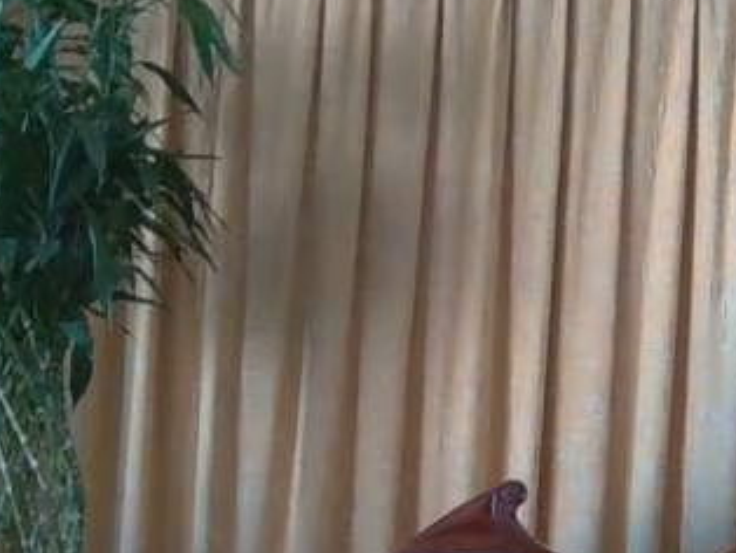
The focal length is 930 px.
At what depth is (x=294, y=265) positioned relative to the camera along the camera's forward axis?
2.621 metres

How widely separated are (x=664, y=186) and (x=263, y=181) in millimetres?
1099

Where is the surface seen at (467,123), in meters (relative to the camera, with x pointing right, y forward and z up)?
(0.280, 2.590, 0.417)

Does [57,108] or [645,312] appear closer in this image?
[57,108]

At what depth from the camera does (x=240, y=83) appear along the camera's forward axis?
2708 mm

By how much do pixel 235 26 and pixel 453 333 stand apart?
104.2 centimetres

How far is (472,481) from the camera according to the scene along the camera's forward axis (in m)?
2.442

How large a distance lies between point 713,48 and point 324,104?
42.34 inches

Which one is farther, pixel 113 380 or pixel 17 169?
pixel 113 380

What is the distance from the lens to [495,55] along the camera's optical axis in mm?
2601

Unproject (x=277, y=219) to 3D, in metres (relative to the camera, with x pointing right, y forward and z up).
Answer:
(-0.240, 2.644, 0.152)

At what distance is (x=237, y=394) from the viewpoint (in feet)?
8.527

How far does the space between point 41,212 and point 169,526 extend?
41.18 inches

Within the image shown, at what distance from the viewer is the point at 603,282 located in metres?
2.452

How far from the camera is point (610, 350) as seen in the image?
2.424 meters

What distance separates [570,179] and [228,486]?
4.136 feet

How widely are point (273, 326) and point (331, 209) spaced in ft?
1.185

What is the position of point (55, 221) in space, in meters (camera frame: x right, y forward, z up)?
(-0.601, 1.919, 0.100)

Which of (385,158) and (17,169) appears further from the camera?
(385,158)

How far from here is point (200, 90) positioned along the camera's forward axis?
2.706m

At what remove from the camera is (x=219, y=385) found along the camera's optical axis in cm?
260.3
